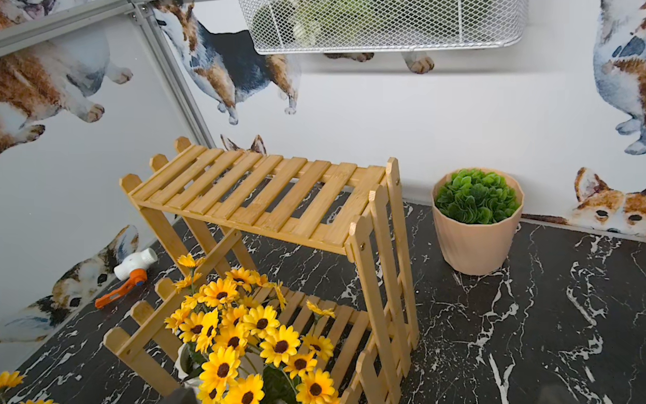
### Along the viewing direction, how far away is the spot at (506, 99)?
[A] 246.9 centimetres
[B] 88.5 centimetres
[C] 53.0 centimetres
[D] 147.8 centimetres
[C] 53.0 centimetres

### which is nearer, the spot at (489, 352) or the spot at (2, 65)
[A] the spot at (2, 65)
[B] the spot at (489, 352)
[B] the spot at (489, 352)

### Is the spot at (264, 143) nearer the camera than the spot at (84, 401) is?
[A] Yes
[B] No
[B] No

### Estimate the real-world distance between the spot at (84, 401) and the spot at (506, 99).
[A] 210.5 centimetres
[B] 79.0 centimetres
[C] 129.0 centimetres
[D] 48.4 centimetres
[B] 79.0 centimetres

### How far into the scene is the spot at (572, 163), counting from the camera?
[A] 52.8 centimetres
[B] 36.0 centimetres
[A] 52.8 centimetres

